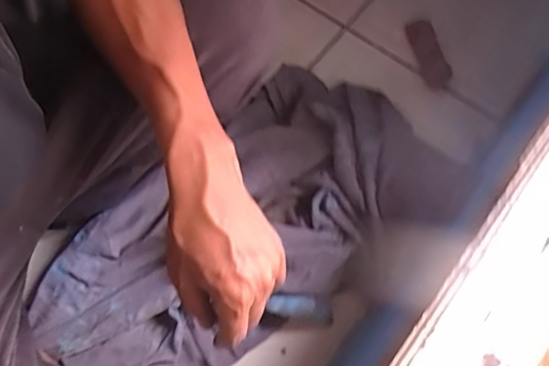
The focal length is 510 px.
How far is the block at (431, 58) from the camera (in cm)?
76.2
